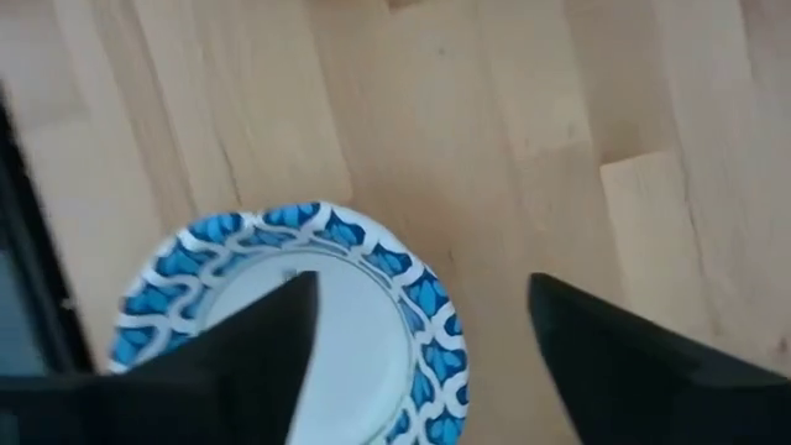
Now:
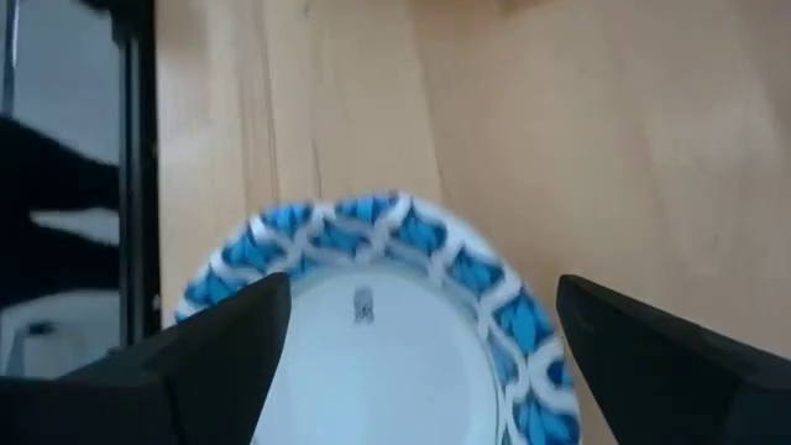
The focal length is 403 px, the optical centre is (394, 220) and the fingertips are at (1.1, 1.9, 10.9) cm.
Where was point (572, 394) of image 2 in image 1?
[462, 338]
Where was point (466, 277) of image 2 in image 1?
[381, 264]
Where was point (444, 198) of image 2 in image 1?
[353, 188]
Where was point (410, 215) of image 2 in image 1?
[332, 220]
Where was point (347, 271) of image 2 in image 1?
[274, 255]
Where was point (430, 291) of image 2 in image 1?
[349, 262]
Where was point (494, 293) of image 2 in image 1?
[404, 273]
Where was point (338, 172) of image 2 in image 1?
[247, 164]
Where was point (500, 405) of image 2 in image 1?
[411, 344]
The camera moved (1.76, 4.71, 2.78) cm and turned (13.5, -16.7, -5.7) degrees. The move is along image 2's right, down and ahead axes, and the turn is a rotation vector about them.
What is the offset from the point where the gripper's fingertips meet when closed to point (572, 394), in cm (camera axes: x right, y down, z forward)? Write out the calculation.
Same point in image 1: (462, 338)
Lens distortion: small
With the camera's turn undone = (462, 338) rotated by (-13.5, 16.7, 5.7) degrees = (589, 485)
Shift in y = 485 - 394 = 91 px
Pixels from centre = 485 - 220 = 265 px
Depth = (focal length * move down - pixels from centre * move ahead) / shift = (403 * 4.71 - 265 * 2.78) / 91 = (1898.13 - 736.7) / 91 = 1161.43 / 91 = 12.8 cm
Right of the camera = (x - centre x) * depth / focal length = (572 - 394) * 12.8 / 403 = 5.7 cm
Down from the camera = (y - centre y) * depth / focal length = (394 - 220) * 12.8 / 403 = 5.5 cm
From the fingertips = (right, down, depth) - fingertips = (5.7, 5.5, 12.8) - (1.1, 1.9, 10.9) = (4.6, 3.6, 1.9) cm
Would closing now pinch that exact spot? no
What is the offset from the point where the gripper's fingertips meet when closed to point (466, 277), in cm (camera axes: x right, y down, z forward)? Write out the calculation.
Same point in image 1: (381, 264)
Lens distortion: small
With the camera's turn undone = (381, 264) rotated by (-13.5, 16.7, 5.7) degrees = (494, 373)
Shift in y = 373 - 277 = 96 px
Pixels from centre = 373 - 220 = 153 px
Depth = (focal length * move down - pixels from centre * move ahead) / shift = (403 * 4.71 - 153 * 2.78) / 96 = (1898.13 - 425.34) / 96 = 1472.79 / 96 = 15.3 cm
Right of the camera = (x - centre x) * depth / focal length = (466 - 394) * 15.3 / 403 = 2.7 cm
Down from the camera = (y - centre y) * depth / focal length = (277 - 220) * 15.3 / 403 = 2.2 cm
From the fingertips = (right, down, depth) - fingertips = (2.7, 2.2, 15.3) - (1.1, 1.9, 10.9) = (1.6, 0.3, 4.4) cm
Would closing now pinch that exact spot? no
